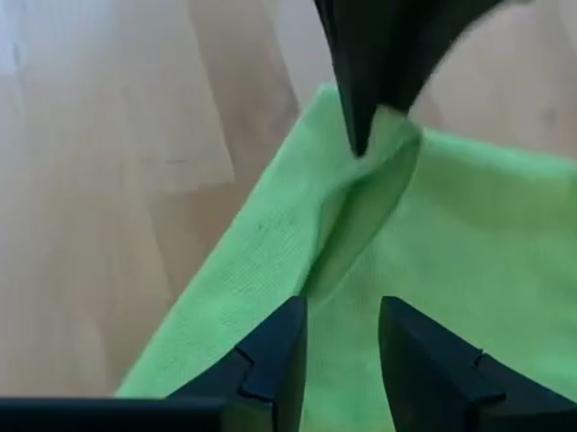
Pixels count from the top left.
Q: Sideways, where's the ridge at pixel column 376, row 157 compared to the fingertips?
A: right by 1.9 centimetres
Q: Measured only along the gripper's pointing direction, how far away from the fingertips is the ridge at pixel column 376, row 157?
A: approx. 8.6 centimetres
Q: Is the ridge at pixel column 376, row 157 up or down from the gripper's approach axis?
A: up
